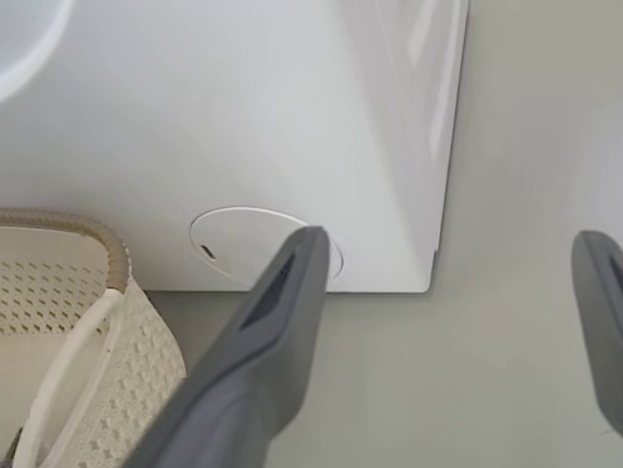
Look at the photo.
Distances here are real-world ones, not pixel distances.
Input: how far is it pixel [167, 296] to pixel [209, 168]
Output: 208 mm
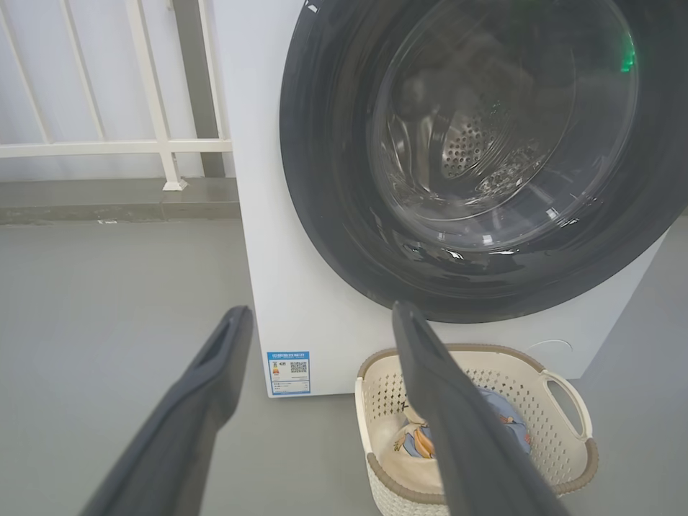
Input: how far is it pixel [216, 205] to pixel [24, 317]
Output: 520 mm
